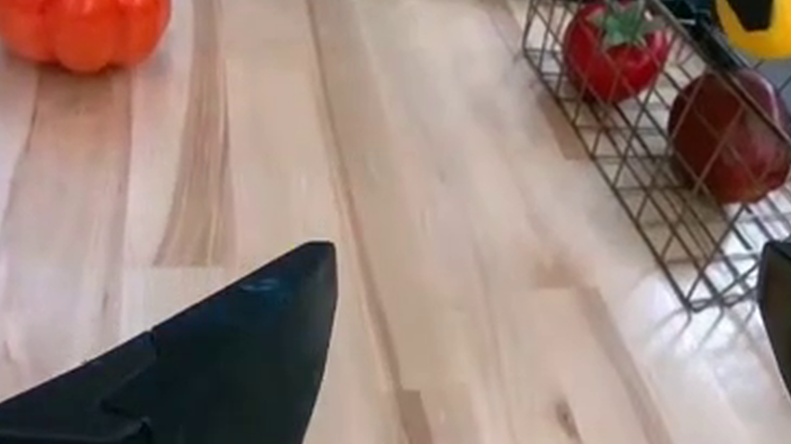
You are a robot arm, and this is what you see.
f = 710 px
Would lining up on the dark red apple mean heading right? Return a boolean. true
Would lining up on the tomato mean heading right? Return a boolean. true
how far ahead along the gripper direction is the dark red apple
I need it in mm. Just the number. 310
